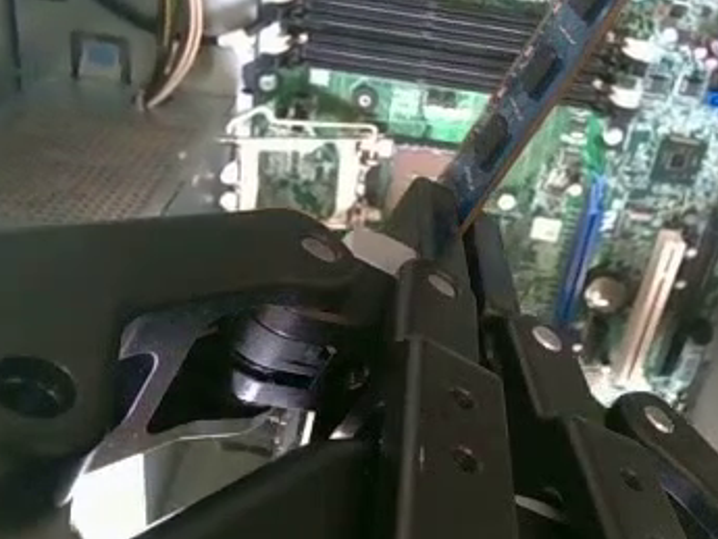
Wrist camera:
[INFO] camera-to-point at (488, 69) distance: 35.0 cm
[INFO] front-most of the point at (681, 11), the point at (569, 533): the point at (569, 533)
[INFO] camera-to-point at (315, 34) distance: 34.9 cm
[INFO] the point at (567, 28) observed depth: 13.8 cm
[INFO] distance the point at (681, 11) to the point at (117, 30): 24.5 cm
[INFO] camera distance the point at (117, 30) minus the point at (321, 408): 25.9 cm
